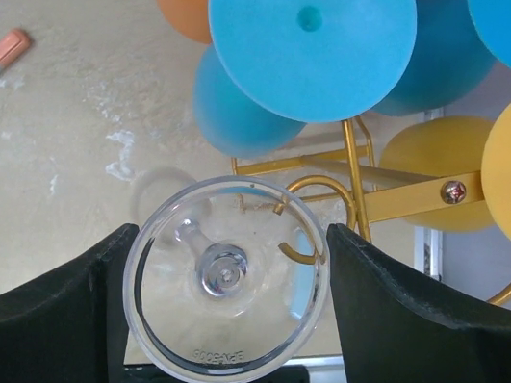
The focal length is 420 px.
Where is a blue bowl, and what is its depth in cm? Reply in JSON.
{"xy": [242, 129], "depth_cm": 24.2}
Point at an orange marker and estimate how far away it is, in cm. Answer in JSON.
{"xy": [15, 42], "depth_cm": 46.0}
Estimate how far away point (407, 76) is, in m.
0.254
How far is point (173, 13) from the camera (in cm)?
27.6
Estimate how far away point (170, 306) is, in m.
0.137
